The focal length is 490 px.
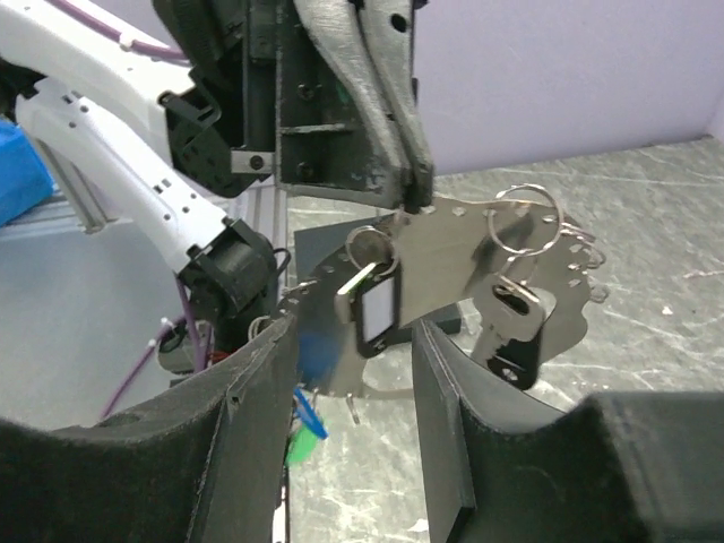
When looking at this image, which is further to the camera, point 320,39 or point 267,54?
point 267,54

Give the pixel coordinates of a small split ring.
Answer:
[520, 218]

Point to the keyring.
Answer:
(526, 251)

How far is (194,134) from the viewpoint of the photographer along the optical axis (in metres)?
0.313

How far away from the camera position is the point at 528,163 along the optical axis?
2.670ft

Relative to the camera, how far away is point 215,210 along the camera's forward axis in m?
0.478

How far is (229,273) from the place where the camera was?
45.9 cm

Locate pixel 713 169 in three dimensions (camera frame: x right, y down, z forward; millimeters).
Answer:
(531, -155, 721)

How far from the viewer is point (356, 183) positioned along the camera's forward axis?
16.5cm

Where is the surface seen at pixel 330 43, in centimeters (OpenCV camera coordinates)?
(-1.0, -7.6, 16.3)

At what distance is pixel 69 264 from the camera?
703mm

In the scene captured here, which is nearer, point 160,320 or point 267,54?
point 267,54

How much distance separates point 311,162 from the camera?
19.1cm

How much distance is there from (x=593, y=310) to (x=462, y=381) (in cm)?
52.8

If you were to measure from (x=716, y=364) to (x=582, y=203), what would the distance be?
0.284 metres

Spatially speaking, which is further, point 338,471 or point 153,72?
point 338,471

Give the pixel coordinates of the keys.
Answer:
(507, 336)

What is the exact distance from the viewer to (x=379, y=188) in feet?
0.491

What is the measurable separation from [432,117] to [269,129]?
57.3 centimetres

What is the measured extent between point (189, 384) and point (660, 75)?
0.861 metres
